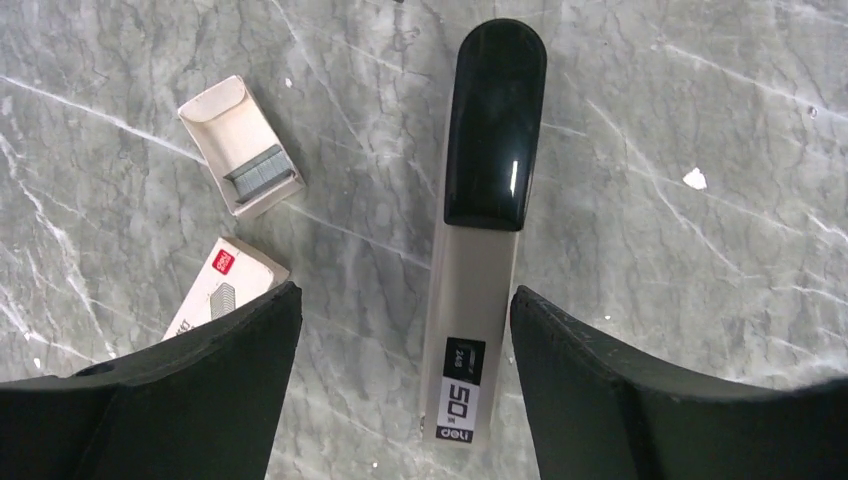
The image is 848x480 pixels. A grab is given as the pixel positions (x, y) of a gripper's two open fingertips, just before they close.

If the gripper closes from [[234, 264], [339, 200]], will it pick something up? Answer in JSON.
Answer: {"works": false, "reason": "misses"}

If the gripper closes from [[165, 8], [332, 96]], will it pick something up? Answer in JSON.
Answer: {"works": false, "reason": "misses"}

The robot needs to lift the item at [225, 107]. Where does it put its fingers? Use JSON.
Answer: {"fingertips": [[198, 182], [300, 117]]}

